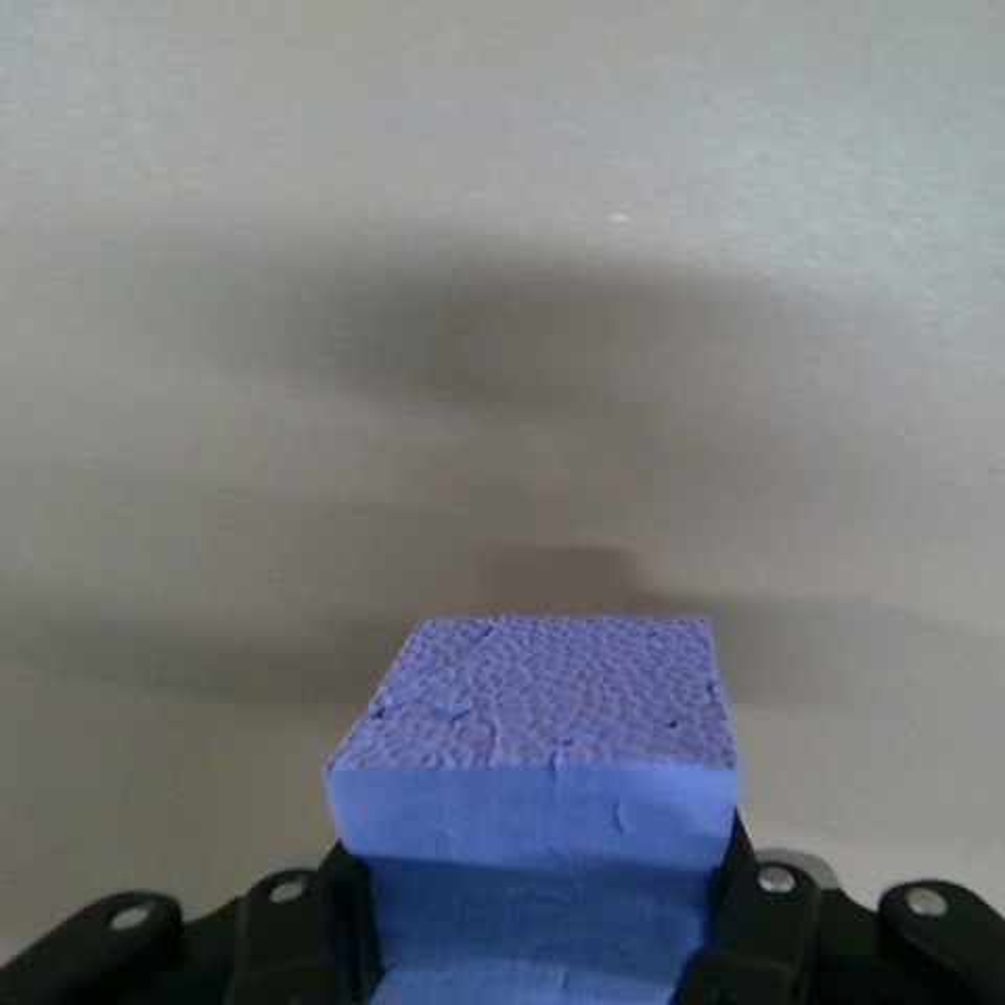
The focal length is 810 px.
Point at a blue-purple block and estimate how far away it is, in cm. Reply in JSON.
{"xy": [534, 775], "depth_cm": 11.6}
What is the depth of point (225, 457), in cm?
22.1
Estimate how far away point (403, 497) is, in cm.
22.0
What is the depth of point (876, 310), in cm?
19.6
